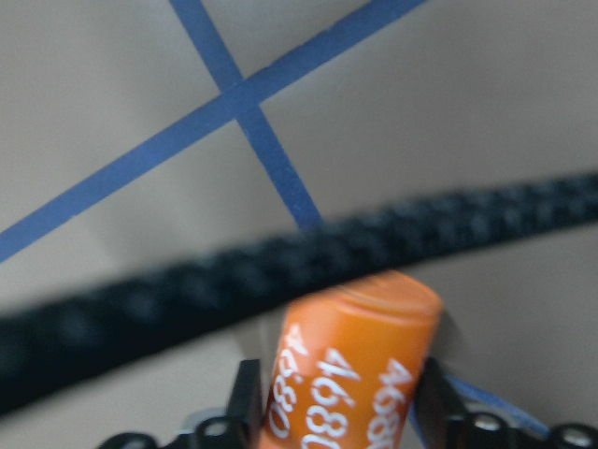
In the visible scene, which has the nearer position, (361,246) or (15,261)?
(361,246)

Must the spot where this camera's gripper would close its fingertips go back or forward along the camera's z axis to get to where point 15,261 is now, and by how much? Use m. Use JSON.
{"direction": "forward", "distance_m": 0.023}

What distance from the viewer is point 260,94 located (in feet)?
0.537

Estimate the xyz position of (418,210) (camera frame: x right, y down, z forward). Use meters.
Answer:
(0.044, -0.006, 0.163)

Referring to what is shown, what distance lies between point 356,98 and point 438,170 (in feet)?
0.132

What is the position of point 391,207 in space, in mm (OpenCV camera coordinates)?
(34, -7, 164)

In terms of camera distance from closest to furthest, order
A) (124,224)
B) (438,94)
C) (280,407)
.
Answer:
(280,407) → (438,94) → (124,224)

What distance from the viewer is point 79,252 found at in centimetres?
17.9

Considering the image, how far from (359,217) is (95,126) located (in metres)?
0.110

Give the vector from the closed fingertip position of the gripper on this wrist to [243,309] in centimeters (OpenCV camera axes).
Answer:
(-3.4, -2.7, 0.0)

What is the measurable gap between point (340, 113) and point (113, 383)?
147 millimetres

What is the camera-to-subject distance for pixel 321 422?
111 millimetres

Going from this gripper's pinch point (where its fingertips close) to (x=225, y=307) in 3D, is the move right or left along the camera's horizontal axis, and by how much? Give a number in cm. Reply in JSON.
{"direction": "left", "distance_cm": 4.0}

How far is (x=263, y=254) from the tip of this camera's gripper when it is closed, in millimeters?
55

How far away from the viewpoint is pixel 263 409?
142 mm

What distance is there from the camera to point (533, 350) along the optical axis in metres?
0.164

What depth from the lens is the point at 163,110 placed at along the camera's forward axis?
0.551ft

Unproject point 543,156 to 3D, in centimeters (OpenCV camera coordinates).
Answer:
(8.6, -2.5, 15.5)

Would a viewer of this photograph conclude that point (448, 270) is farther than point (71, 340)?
Yes

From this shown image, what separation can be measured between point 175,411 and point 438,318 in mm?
117

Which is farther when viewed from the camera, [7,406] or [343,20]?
[343,20]

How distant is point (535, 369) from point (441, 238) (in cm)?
6.3

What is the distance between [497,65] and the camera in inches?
5.98

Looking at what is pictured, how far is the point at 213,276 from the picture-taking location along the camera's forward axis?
169 millimetres

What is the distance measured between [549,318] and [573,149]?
6.3 centimetres

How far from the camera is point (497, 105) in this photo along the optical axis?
0.154m

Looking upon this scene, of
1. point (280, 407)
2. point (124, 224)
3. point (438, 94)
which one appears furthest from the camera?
point (124, 224)
